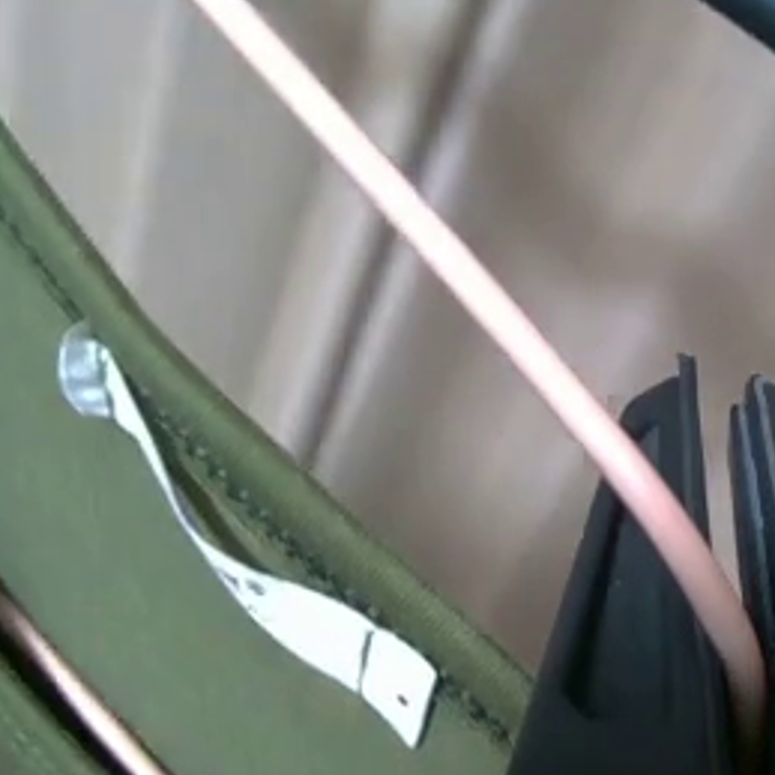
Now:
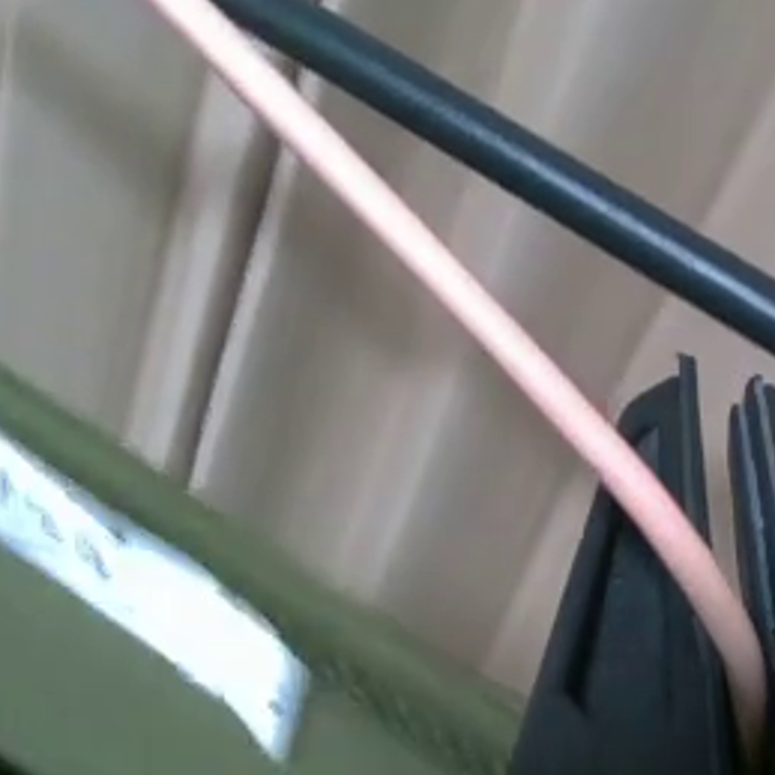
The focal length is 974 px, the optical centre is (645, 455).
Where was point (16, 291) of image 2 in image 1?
[170, 170]
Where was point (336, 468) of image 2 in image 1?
[495, 390]
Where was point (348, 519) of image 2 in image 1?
[501, 444]
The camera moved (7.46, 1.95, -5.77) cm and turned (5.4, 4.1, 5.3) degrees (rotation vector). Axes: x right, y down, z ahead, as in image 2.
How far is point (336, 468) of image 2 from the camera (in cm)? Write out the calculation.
In image 1: (495, 390)
Lens distortion: small
Without the rotation = (495, 390) rotated by (-5.4, -4.1, -5.3) degrees = (422, 499)
Shift in x = 422 - 336 = 86 px
Pixels from centre = 422 - 645 = -223 px
Depth = (focal length · move right - pixels from centre · move ahead) / shift = (974 · 7.46 - (-223) · (-5.77)) / 86 = (7266.04 - 1286.71) / 86 = 5979.33 / 86 = 69.5 cm
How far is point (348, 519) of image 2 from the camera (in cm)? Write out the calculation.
In image 1: (501, 444)
Lens distortion: small
Without the rotation = (501, 444) rotated by (-5.4, -4.1, -5.3) degrees = (432, 553)
Shift in x = 432 - 348 = 84 px
Pixels from centre = 432 - 645 = -213 px
Depth = (focal length · move right - pixels from centre · move ahead) / shift = (974 · 7.46 - (-213) · (-5.77)) / 84 = (7266.04 - 1229.01) / 84 = 6037.03 / 84 = 71.9 cm
